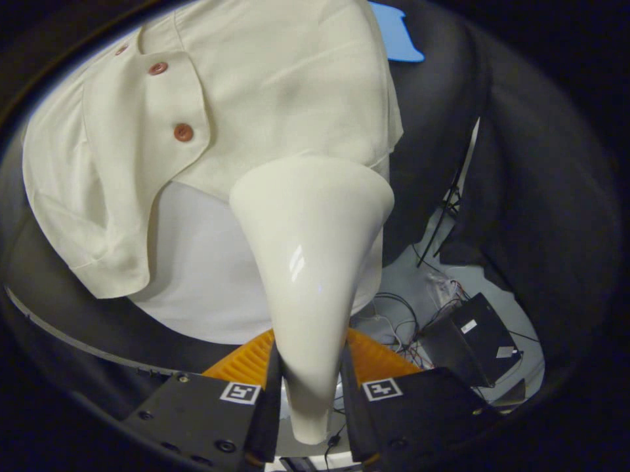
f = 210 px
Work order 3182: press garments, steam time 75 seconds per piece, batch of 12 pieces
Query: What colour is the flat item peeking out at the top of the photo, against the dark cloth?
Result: Light blue
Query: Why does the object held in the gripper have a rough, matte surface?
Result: It doesn't; it's smooth and glossy.
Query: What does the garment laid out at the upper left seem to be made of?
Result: It seems to be made of woven fabric, perhaps cotton or linen.
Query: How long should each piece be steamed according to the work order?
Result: Each piece should be steamed for 75 seconds.
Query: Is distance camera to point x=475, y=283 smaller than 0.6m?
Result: No.
